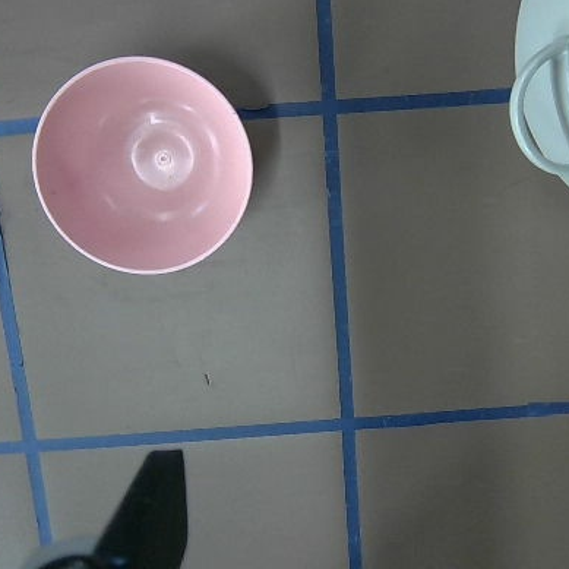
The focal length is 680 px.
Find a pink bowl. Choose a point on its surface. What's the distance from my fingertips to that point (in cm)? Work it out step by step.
Where the fingertips would meet: pixel (386, 463), depth ≈ 16.0 cm
Pink bowl: pixel (141, 151), depth ≈ 46.0 cm
Ahead = object depth − fingertip depth = 46.0 − 16.0 = 30.0 cm
Right of the fingertips ≈ -14.5 cm
Down from the fingertips ≈ -10.3 cm
Straight-line distance = √(ahead² + right² + down²) = √(30.0² + (-14.5)² + (-10.3)²) = 34.9 cm
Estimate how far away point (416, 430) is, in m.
0.516
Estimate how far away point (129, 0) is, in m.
0.448
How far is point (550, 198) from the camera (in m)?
0.482
